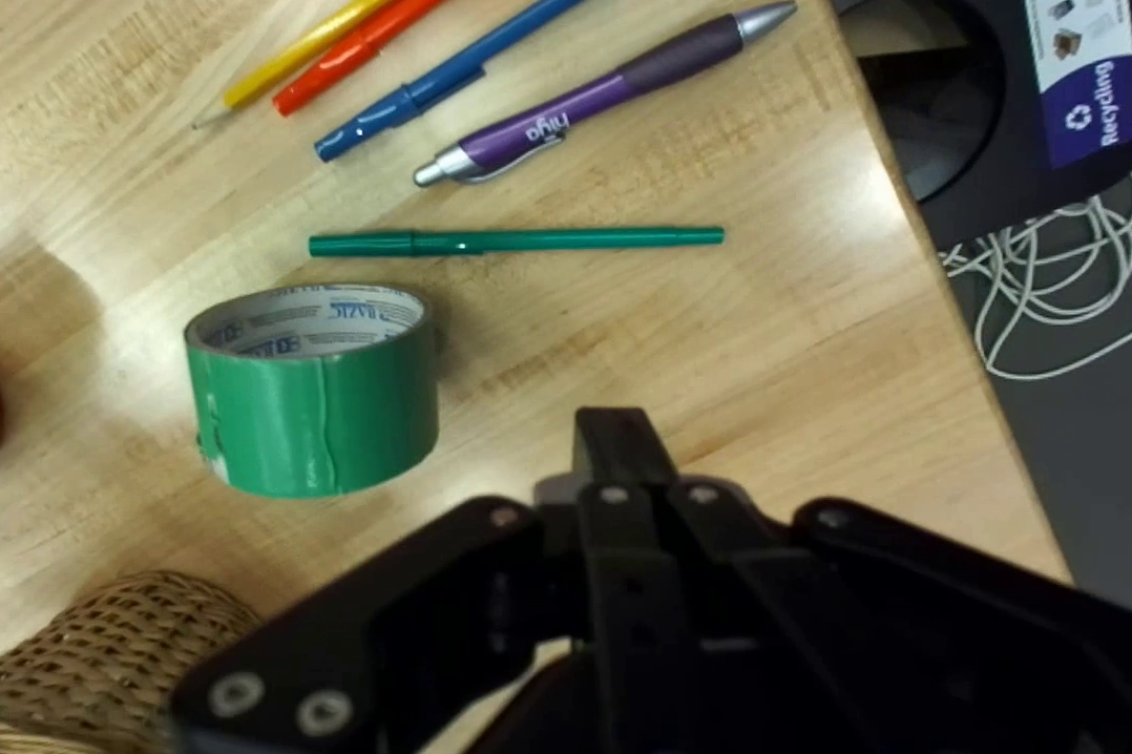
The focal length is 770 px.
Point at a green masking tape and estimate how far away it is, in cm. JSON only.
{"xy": [318, 425], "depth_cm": 21.1}
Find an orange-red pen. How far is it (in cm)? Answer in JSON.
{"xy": [356, 48], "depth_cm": 26.3}
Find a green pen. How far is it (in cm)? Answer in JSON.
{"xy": [518, 241], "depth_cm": 28.9}
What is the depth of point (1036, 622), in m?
0.096
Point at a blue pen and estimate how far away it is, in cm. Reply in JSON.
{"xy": [444, 84], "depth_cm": 26.7}
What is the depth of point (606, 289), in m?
0.300
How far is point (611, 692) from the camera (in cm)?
7.6
